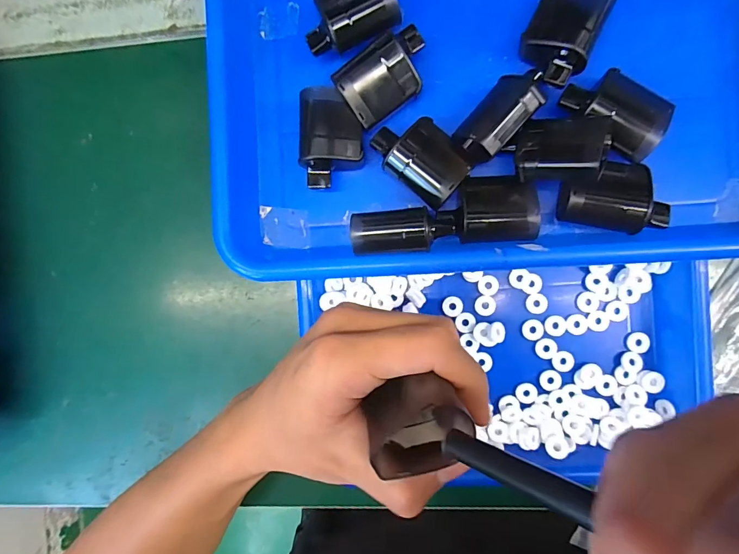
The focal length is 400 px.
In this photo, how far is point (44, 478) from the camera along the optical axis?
31.8 centimetres

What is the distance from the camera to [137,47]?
0.310 m

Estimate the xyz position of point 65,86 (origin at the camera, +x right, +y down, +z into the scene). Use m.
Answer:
(-0.227, -0.143, 0.310)

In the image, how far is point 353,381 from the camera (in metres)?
0.153

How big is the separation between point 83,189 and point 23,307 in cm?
10.5

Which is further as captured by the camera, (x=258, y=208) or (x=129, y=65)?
(x=129, y=65)

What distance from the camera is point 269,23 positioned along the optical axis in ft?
0.857

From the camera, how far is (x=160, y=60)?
30.9 cm

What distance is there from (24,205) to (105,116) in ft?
0.301

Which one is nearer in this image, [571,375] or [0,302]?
[571,375]

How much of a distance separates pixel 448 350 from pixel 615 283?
0.544ft

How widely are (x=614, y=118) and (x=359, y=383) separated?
18.9 cm

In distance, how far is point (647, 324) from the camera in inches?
9.94

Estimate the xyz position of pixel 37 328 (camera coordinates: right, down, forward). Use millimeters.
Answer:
(-257, 40, 319)

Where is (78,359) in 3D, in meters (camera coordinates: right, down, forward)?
(-0.222, 0.064, 0.313)

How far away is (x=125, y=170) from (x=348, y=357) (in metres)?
0.264

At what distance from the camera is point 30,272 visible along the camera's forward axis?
32.0 centimetres

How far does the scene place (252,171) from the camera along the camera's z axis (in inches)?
9.95

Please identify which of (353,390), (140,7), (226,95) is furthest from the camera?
(140,7)

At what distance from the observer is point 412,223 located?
208 millimetres

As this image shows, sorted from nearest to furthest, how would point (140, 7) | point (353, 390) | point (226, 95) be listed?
point (353, 390)
point (226, 95)
point (140, 7)

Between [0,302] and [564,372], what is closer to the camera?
[564,372]

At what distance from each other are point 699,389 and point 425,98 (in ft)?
0.780
